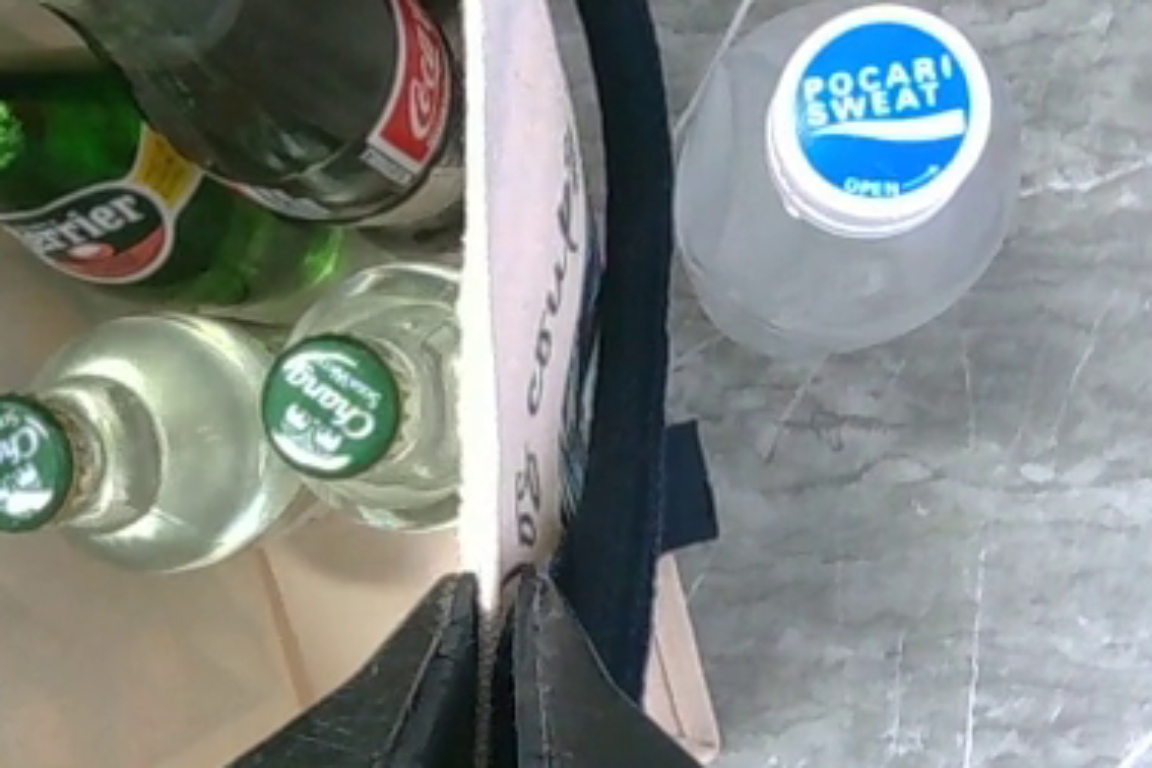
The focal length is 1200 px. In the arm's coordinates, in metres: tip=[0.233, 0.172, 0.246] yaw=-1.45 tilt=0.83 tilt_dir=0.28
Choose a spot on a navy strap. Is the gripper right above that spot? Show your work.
Navy strap: pixel (608, 568)
Spot straight below the gripper: (494, 605)
Gap right in the image ≈ 0.012 m
Gap up in the image ≈ 0.003 m
Image right, in the arm's axes = (cos(yaw), sin(yaw)) = (cos(-1.45), sin(-1.45)) = (0.121, -0.993)
Image up, in the arm's axes = (-sin(yaw), cos(yaw)) = (0.993, 0.121)
Move = gap right · image right + gap up · image up = 0.012 · (0.121, -0.993) + 0.003 · (0.993, 0.121) = (0.004, -0.012) m
Goal = tip + move = (0.233, 0.172) + (0.004, -0.012) = (0.237, 0.160) m
Length of the move = √(0.004² + (-0.012)²) = 0.013 m
Lined up (within 0.02 m)? 0.013 < 0.02, so yes
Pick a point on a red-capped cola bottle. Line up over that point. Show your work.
Red-capped cola bottle: pixel (275, 53)
Spot straight below the gripper: (494, 605)
Gap right in the image ≈ -0.050 m
Gap up in the image ≈ 0.085 m
Image right, in the arm's axes = (cos(yaw), sin(yaw)) = (cos(-1.45), sin(-1.45)) = (0.121, -0.993)
Image up, in the arm's axes = (-sin(yaw), cos(yaw)) = (0.993, 0.121)
Move = gap right · image right + gap up · image up = -0.050 · (0.121, -0.993) + 0.085 · (0.993, 0.121) = (0.078, 0.060) m
Goal = tip + move = (0.233, 0.172) + (0.078, 0.060) = (0.311, 0.232) m
Length of the move = √(0.078² + 0.060²) = 0.098 m
Lined up already (within 0.02 m)? 0.098 ≥ 0.02, so no
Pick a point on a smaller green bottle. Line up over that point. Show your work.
Smaller green bottle: pixel (44, 135)
Spot straight below the gripper: (494, 605)
Gap right in the image ≈ -0.114 m
Gap up in the image ≈ 0.079 m
Image right, in the arm's axes = (cos(yaw), sin(yaw)) = (cos(-1.45), sin(-1.45)) = (0.121, -0.993)
Image up, in the arm's axes = (-sin(yaw), cos(yaw)) = (0.993, 0.121)
Move = gap right · image right + gap up · image up = -0.114 · (0.121, -0.993) + 0.079 · (0.993, 0.121) = (0.065, 0.123) m
Goal = tip + move = (0.233, 0.172) + (0.065, 0.123) = (0.298, 0.295) m
Length of the move = √(0.065² + 0.123²) = 0.139 m
Lined up already (within 0.02 m)? 0.139 ≥ 0.02, so no
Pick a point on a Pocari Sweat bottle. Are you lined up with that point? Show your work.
Pocari Sweat bottle: pixel (851, 166)
Spot straight below the gripper: (494, 605)
Gap right in the image ≈ 0.045 m
Gap up in the image ≈ 0.058 m
Image right, in the arm's axes = (cos(yaw), sin(yaw)) = (cos(-1.45), sin(-1.45)) = (0.121, -0.993)
Image up, in the arm's axes = (-sin(yaw), cos(yaw)) = (0.993, 0.121)
Move = gap right · image right + gap up · image up = 0.045 · (0.121, -0.993) + 0.058 · (0.993, 0.121) = (0.063, -0.038) m
Goal = tip + move = (0.233, 0.172) + (0.063, -0.038) = (0.296, 0.134) m
Length of the move = √(0.063² + (-0.038)²) = 0.074 m
Lined up (within 0.02 m)? 0.074 ≥ 0.02, so no
